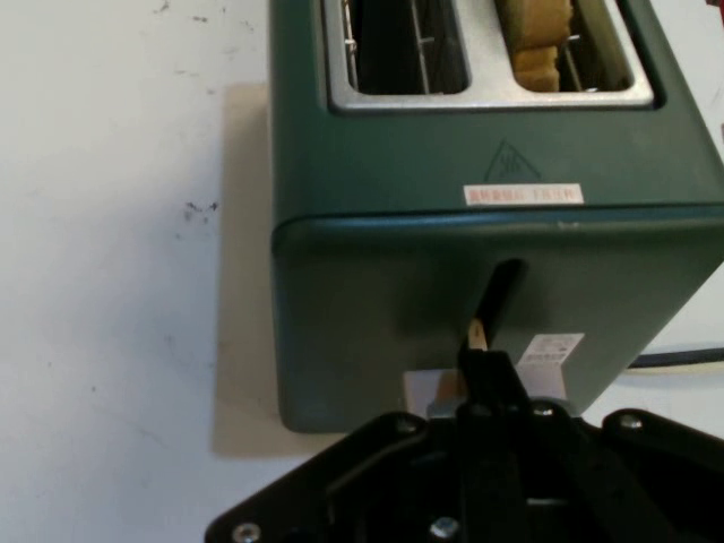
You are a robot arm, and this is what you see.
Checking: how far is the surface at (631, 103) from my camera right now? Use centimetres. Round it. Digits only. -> 20
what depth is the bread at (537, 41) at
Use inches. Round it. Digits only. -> 8
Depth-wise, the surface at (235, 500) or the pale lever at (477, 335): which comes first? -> pale lever at (477, 335)
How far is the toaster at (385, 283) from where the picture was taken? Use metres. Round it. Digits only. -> 0.19
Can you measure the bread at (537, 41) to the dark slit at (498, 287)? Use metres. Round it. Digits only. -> 0.07
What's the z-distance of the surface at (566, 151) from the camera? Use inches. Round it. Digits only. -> 7
